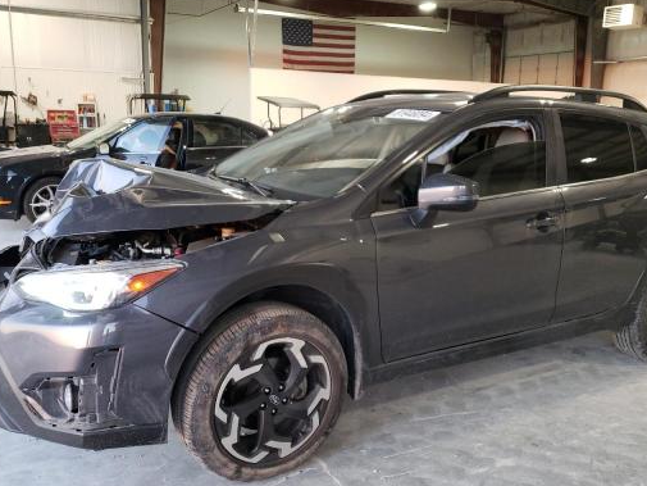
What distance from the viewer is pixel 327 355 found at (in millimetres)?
2473

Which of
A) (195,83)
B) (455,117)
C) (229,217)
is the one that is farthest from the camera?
(195,83)

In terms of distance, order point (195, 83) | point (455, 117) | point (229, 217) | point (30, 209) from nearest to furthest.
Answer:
point (229, 217), point (455, 117), point (30, 209), point (195, 83)

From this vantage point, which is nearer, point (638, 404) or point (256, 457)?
point (256, 457)

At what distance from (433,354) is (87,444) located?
141 centimetres

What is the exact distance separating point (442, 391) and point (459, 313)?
67 cm

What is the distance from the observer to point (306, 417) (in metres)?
2.48

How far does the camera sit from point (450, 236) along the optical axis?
267cm

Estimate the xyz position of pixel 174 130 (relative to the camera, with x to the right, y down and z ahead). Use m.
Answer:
(-1.77, -1.34, 7.75)

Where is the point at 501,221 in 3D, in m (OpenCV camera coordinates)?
(0.79, -0.10, 2.81)

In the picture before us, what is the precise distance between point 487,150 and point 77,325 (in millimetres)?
1901

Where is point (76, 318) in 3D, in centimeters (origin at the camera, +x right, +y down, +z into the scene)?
(-80, 24, 210)

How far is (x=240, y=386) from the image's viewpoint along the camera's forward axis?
237cm

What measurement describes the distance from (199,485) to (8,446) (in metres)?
0.91

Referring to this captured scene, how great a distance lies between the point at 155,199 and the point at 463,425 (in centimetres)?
169

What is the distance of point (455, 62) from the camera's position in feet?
79.0

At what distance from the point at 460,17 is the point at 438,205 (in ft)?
71.8

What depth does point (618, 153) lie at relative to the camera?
10.8 ft

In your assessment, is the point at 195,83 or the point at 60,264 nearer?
the point at 60,264

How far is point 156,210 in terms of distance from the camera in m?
2.30

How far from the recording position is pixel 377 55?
22280mm

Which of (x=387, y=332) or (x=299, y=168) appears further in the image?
(x=299, y=168)

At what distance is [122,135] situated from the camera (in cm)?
784
